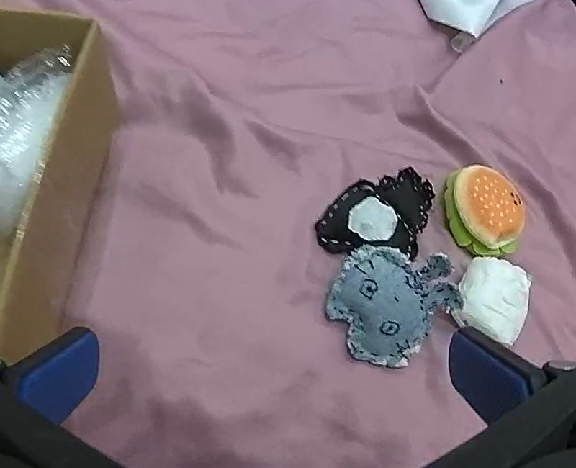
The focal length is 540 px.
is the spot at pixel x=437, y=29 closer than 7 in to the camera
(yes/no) No
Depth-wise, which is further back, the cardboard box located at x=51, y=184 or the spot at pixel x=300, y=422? spot at pixel x=300, y=422
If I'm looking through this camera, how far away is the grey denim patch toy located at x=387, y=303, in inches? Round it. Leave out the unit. 11
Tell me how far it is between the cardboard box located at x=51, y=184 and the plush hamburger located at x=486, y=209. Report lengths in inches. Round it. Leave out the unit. 9
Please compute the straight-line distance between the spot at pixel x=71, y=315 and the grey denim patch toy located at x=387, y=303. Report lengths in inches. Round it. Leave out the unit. 6
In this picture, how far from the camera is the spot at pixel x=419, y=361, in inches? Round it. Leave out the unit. 11
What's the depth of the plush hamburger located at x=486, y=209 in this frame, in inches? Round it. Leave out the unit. 12
